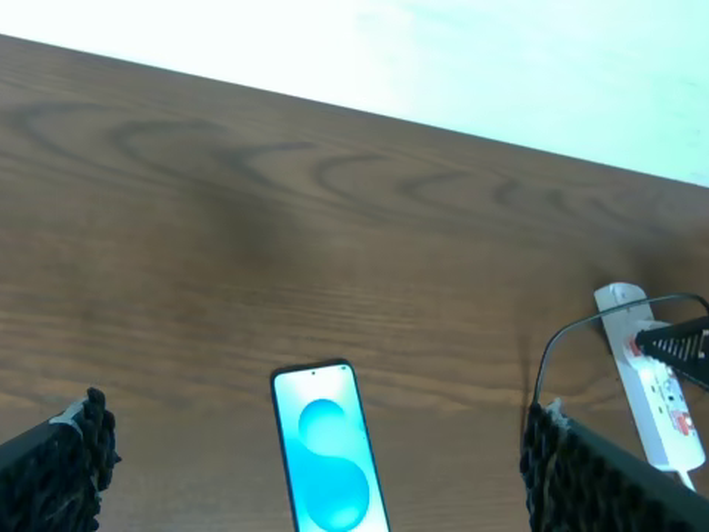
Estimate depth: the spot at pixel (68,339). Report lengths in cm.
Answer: 35.7 centimetres
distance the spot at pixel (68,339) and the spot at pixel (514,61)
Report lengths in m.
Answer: 0.526 metres
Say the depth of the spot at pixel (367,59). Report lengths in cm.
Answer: 52.3 centimetres
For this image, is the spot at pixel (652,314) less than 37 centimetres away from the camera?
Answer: no
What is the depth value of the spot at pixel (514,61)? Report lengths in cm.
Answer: 54.5 centimetres
